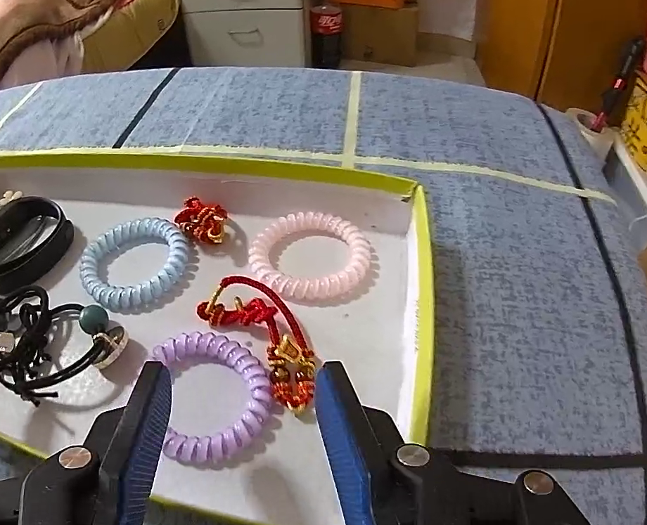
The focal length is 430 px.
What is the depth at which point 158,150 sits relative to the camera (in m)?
0.256

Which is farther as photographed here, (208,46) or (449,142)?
(208,46)

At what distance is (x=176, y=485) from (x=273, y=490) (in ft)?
0.112

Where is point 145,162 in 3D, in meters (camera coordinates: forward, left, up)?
(0.206, 0.090, 0.052)

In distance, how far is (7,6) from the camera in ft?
1.992

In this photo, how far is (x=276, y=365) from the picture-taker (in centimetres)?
15.7

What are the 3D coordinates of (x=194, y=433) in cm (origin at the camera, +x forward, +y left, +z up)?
(14.5, 4.5, -6.3)

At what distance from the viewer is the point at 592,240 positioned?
0.216 meters

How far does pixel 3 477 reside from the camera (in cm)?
12.1

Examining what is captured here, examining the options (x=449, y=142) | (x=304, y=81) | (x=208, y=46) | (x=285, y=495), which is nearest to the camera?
(x=285, y=495)

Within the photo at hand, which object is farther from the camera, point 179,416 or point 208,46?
point 208,46

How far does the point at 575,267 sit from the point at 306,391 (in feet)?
0.512

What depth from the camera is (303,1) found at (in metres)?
1.133

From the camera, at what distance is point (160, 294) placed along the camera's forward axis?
180 mm

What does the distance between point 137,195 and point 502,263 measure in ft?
0.635

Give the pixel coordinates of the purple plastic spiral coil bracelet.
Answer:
[217, 398]

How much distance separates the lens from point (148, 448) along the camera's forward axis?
0.280 ft

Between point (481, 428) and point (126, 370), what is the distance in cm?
14.3
